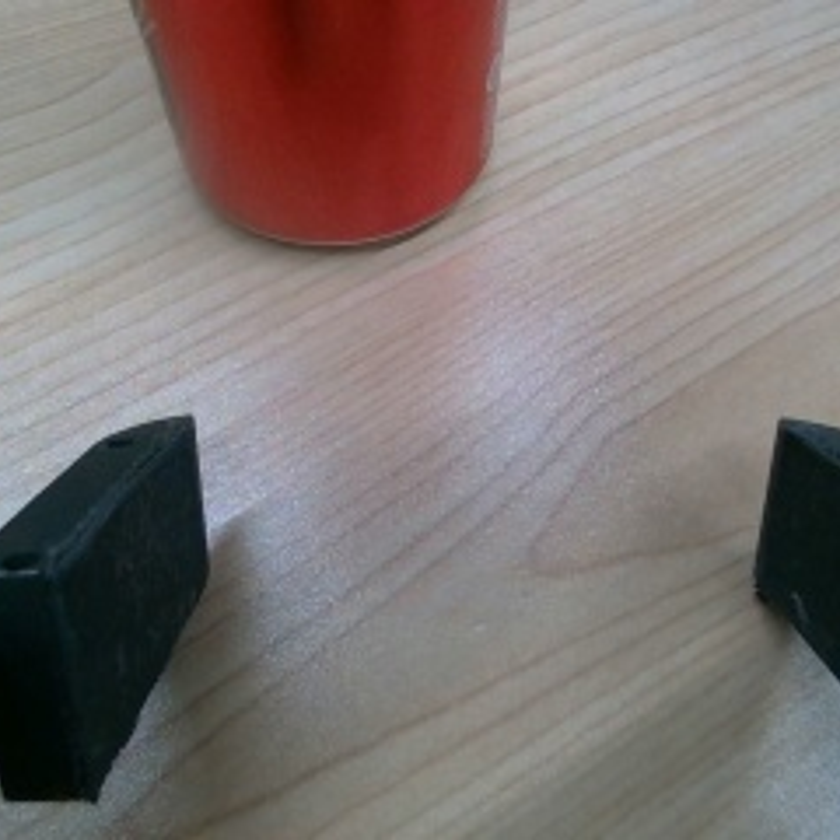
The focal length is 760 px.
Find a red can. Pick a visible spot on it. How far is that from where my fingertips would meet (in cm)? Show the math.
Where the fingertips would meet: pixel (474, 470), depth ≈ 11.4 cm
Red can: pixel (330, 96), depth ≈ 10.6 cm
Forward = object depth - fingertip depth = 10.6 - 11.4 = -0.8 cm
Right of the fingertips ≈ -2.1 cm
Down from the fingertips ≈ -5.3 cm
Distance = √(forward² + right² + down²) = √((-0.8)² + (-2.1)² + (-5.3)²) = 5.8 cm
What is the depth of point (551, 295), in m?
0.127
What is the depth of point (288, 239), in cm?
12.8
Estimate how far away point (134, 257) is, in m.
0.130
